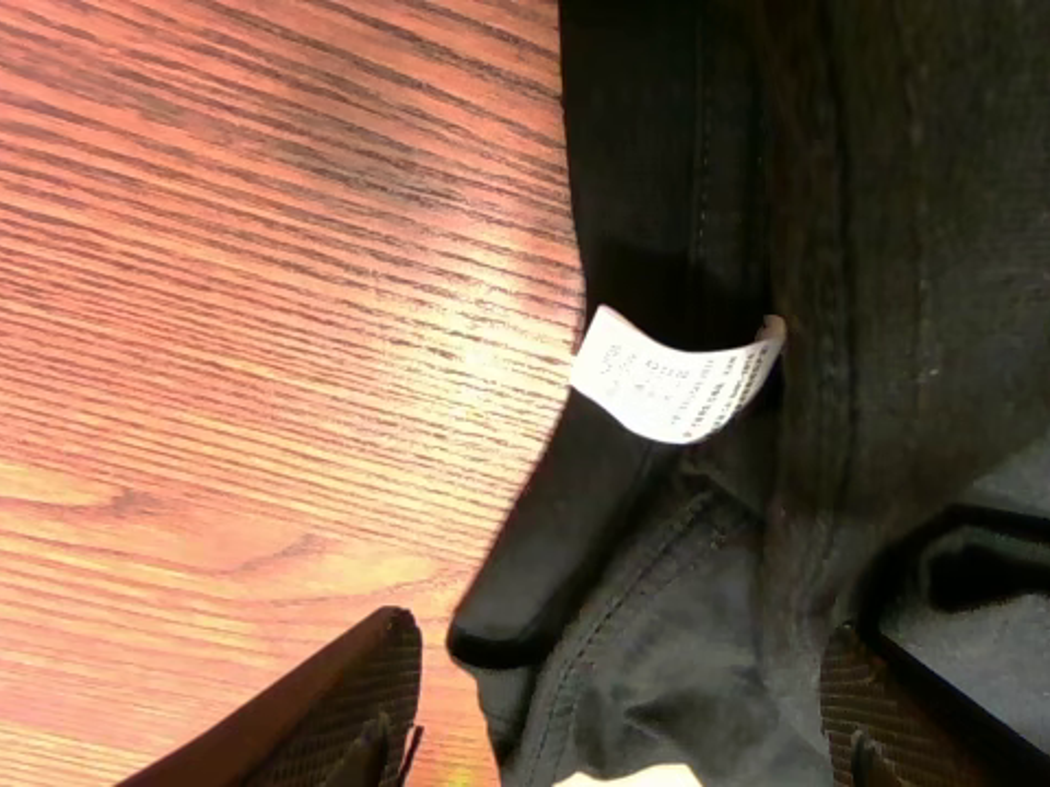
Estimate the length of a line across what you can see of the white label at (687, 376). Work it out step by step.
Real span: about 3.1 cm
Endpoints: (574, 371), (764, 381)
Span in the image = sqrt((764 - 574)^2 + (381 - 371)^2) = 190 px
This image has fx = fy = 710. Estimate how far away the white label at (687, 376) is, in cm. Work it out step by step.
Distance from the camera = focal length * real span / span in the image = 710 * 3.1 / 190 = 11.6 cm
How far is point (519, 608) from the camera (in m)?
0.162
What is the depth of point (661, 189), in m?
0.104
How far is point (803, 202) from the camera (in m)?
0.098
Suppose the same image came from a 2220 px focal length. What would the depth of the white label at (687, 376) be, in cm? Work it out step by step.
Distance from the camera = focal length * real span / span in the image = 2220 * 3.1 / 190 = 36.2 cm
